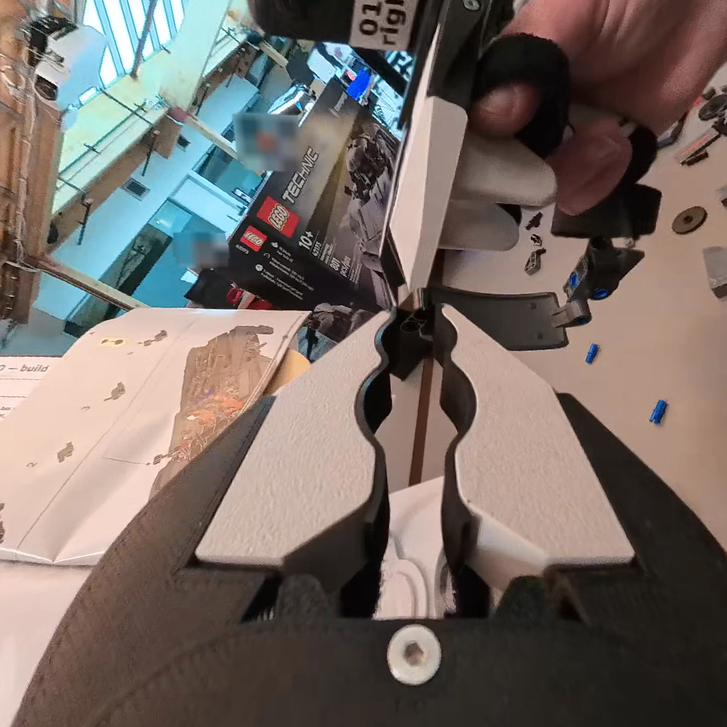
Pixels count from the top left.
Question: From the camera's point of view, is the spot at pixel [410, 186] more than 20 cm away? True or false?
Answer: false

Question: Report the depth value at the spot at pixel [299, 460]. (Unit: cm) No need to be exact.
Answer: 8 cm

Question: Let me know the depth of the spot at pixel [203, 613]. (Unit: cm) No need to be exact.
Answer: 6 cm

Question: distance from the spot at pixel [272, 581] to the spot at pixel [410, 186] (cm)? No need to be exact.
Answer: 12 cm

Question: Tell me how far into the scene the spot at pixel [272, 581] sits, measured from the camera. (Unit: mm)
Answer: 64 mm

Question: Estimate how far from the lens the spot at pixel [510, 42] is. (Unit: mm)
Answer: 141 mm

